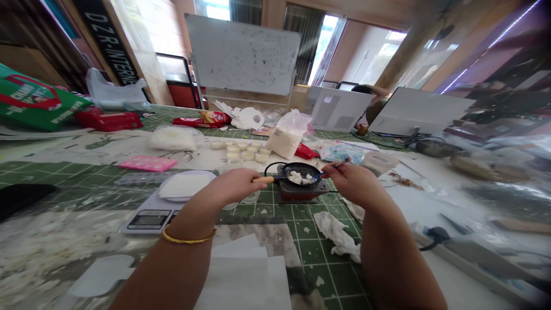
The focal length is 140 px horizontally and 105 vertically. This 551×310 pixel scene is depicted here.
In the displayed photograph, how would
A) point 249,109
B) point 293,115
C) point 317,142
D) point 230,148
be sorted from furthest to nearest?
1. point 249,109
2. point 317,142
3. point 230,148
4. point 293,115

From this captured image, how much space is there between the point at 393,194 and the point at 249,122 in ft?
2.699

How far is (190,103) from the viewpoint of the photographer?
2.568 meters

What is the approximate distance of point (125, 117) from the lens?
61.7 cm

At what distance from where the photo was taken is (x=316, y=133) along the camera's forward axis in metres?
0.930

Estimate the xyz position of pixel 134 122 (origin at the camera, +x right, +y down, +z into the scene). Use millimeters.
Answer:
(-686, -215, 644)

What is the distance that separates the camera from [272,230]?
0.298m

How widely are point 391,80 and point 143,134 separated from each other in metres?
2.892

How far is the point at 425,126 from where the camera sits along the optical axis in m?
0.932

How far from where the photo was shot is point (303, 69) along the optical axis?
2067 millimetres

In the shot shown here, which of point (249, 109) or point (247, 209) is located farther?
point (249, 109)

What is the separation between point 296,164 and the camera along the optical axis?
0.380 metres

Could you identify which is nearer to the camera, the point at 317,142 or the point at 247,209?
the point at 247,209

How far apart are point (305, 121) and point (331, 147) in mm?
199

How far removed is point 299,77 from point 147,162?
2.640 meters

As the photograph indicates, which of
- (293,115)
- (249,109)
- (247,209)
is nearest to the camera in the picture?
(247,209)

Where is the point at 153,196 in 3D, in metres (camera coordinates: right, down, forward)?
(-0.285, 0.122, 0.308)

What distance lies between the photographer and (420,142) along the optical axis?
0.878 meters

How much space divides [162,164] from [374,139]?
4.083 ft

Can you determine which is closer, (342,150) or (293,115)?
(293,115)

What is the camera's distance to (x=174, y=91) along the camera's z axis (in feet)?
8.267

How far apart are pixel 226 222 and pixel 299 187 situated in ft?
0.635

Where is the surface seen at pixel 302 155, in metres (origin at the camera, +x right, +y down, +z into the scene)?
(0.105, -0.005, 0.587)
